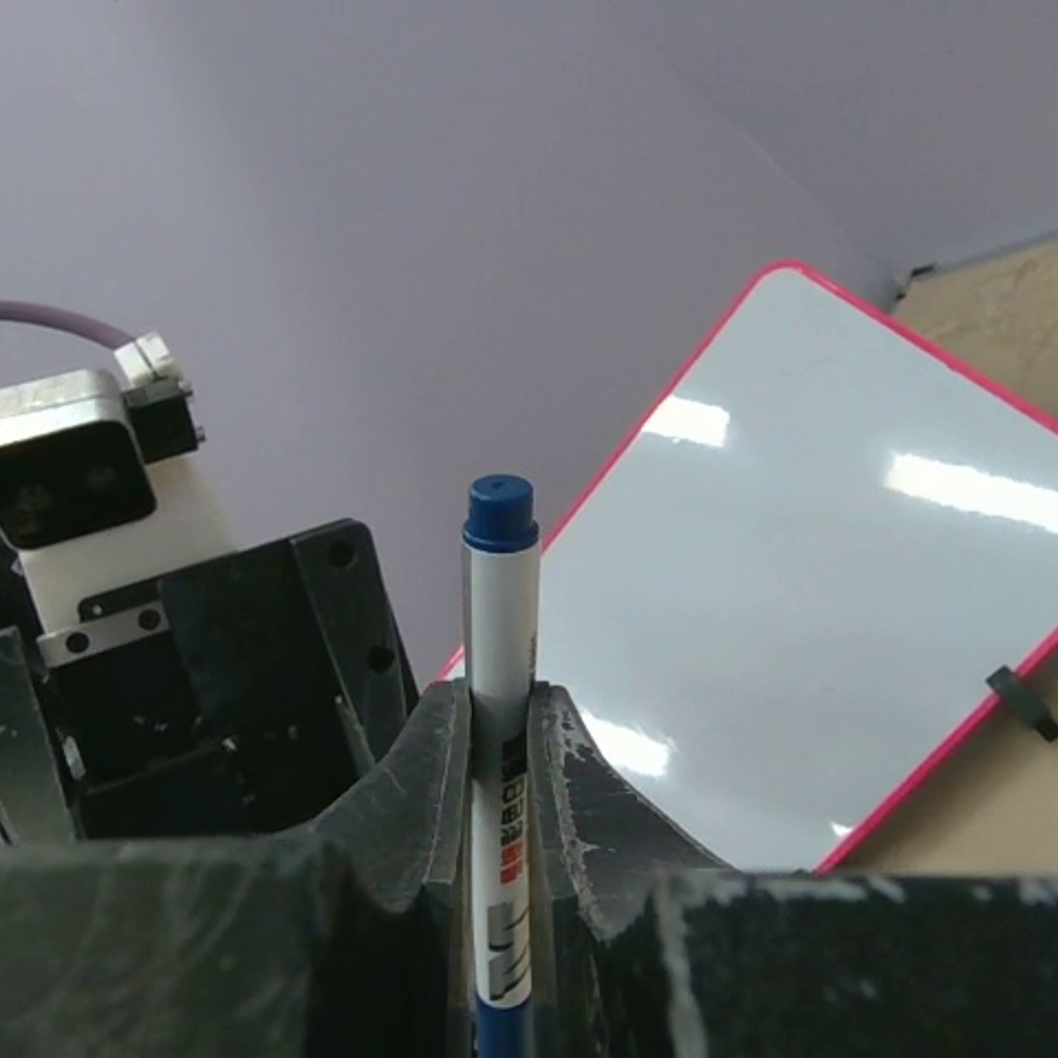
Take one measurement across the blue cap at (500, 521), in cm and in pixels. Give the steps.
Actual size ~ 1.0 cm
Endpoints: (500, 474), (500, 552)
Size in the image = 552 - 474 = 78 px
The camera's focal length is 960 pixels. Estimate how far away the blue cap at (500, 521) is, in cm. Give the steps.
Distance from the camera = focal length * actual size / size in the image = 960 * 1.0 / 78 = 12.3 cm
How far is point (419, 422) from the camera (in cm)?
84.5
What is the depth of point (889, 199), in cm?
87.5
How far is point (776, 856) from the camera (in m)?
0.526
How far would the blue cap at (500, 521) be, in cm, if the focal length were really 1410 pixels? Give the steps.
Distance from the camera = focal length * actual size / size in the image = 1410 * 1.0 / 78 = 18.1 cm
